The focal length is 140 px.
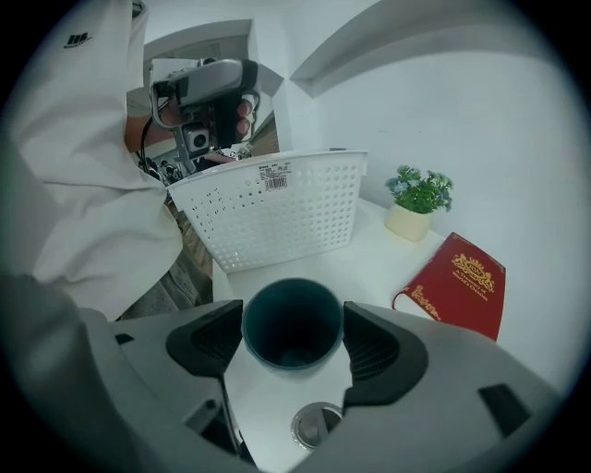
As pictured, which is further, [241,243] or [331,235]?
[331,235]

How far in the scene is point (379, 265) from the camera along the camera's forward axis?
0.878 ft

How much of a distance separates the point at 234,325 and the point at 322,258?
255 mm

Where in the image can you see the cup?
[292,325]

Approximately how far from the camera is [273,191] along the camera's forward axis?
0.211 meters

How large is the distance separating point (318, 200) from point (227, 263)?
225 mm

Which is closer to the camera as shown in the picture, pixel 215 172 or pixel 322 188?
pixel 215 172

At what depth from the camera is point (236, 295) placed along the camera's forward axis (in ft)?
0.819

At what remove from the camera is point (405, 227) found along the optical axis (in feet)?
1.010

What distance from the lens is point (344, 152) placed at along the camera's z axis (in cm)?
19.7

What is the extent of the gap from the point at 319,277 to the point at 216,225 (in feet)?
0.707

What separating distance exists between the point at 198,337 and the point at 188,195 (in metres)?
0.210

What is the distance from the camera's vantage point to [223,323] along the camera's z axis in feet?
0.202

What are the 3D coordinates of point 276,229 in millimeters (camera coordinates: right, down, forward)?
(-32, -9, 255)

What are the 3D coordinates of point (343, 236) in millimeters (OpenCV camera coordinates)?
(112, 4, 303)

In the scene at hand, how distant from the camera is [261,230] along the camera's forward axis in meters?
0.249

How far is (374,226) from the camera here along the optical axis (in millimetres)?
376

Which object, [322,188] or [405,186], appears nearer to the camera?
[322,188]
